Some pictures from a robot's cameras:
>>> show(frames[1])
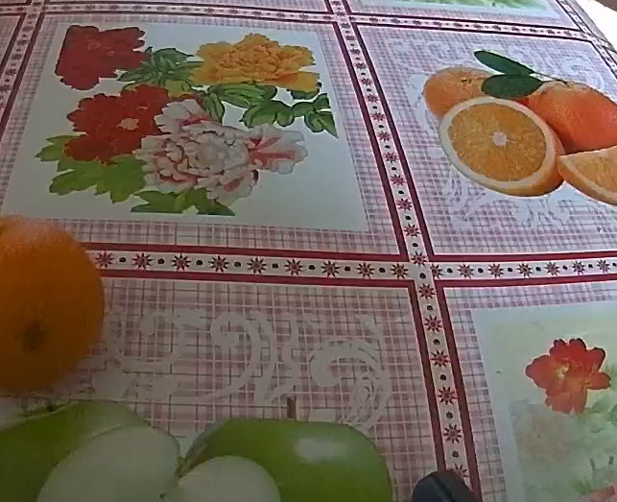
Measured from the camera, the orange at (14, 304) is 95 mm away.
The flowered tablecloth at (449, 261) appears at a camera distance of 153 mm.
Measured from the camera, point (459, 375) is 133 mm away.
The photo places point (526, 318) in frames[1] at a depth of 145 mm.
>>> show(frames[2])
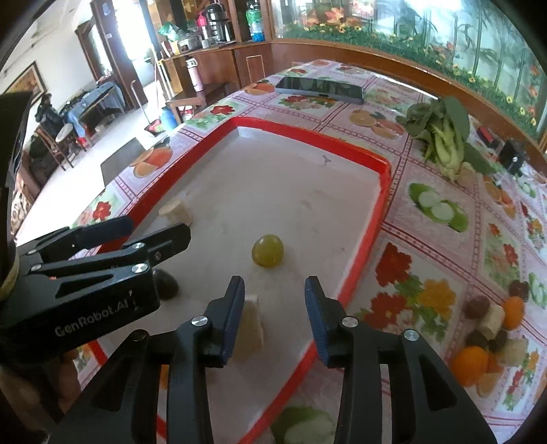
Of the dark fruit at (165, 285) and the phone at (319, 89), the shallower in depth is the dark fruit.
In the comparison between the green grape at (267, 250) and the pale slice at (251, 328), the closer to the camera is the pale slice.
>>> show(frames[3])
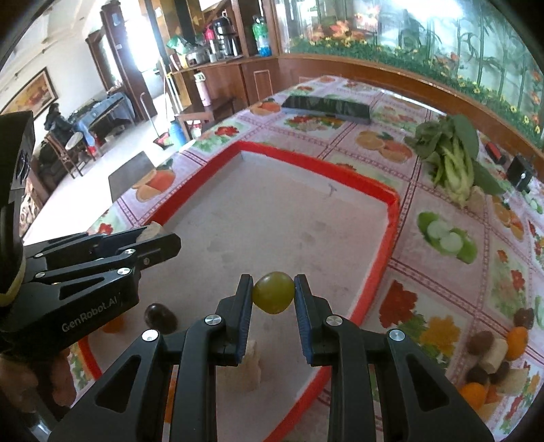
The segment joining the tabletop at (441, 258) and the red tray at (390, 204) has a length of 77 mm.
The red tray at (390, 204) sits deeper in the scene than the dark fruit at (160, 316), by 36 mm.
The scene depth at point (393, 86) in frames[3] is 754 mm.
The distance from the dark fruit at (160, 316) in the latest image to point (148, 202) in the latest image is 162 mm.
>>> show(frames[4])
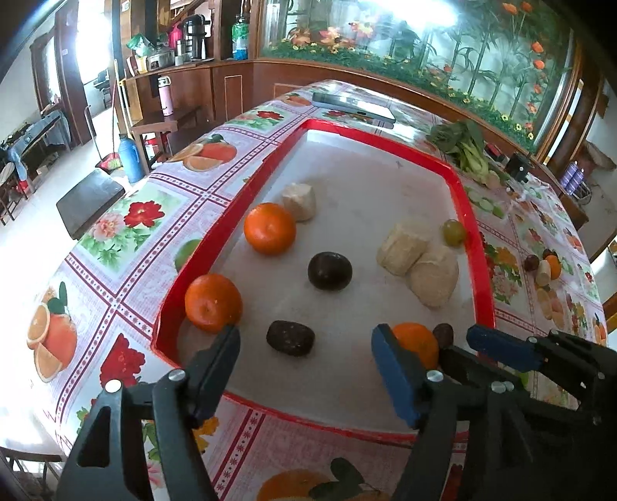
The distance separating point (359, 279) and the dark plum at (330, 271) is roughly 33 mm.
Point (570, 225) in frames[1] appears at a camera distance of 168 mm.
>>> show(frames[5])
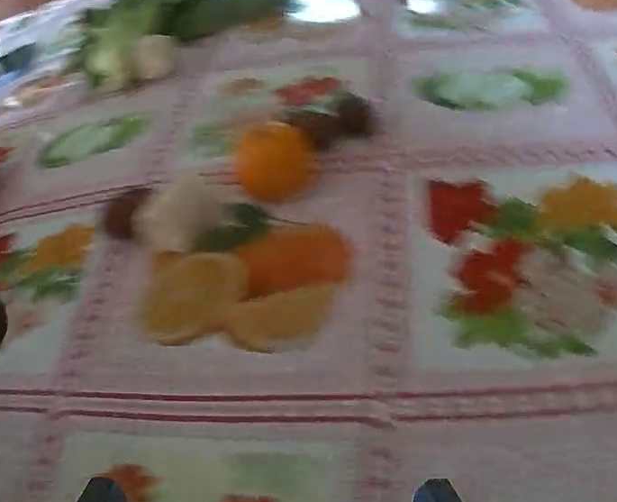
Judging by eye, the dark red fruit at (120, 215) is 237 mm from the camera.
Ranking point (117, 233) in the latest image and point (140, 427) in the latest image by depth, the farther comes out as point (117, 233) in the latest image.
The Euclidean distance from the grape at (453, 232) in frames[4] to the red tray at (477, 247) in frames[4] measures 28 mm.
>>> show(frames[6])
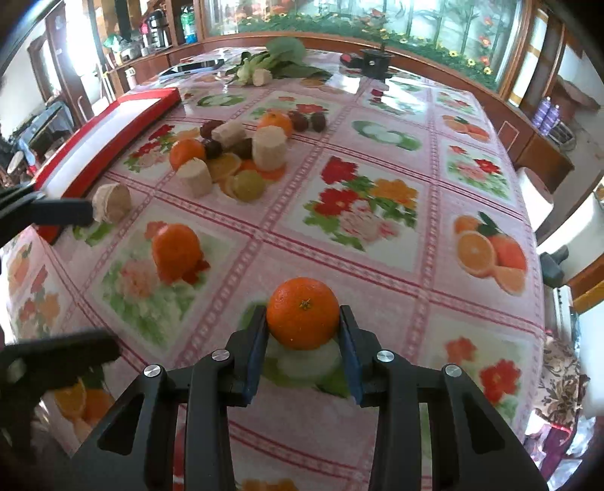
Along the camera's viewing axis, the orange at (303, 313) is 98 mm out.
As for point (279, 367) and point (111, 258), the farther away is point (111, 258).
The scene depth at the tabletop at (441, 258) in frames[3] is 148 mm.
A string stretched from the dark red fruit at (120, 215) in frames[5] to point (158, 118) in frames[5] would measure 109 mm.
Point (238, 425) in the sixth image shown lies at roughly 98 mm from the camera.
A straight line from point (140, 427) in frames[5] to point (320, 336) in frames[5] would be 71 mm long.
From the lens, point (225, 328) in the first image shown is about 130 mm away.
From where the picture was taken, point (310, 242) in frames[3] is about 180 mm away.
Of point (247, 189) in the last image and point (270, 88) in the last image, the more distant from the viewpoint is point (270, 88) in the last image.
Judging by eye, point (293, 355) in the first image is 130 mm from the camera.
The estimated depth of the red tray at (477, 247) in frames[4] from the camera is 168 mm.
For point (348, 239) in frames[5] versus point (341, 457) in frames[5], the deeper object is point (348, 239) in frames[5].
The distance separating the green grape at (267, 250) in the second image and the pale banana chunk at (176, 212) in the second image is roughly 91 mm.
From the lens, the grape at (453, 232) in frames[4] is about 188 mm away.
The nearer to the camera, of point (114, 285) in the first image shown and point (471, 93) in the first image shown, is point (114, 285) in the first image shown.
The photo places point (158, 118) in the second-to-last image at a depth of 324 mm.
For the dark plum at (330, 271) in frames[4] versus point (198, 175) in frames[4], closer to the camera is the dark plum at (330, 271) in frames[4].
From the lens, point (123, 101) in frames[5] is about 355 mm away.
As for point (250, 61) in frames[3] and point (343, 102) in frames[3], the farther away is point (250, 61) in frames[3].
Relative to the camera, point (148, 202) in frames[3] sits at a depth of 237 mm.
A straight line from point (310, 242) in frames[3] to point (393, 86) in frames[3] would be 1110 mm long.
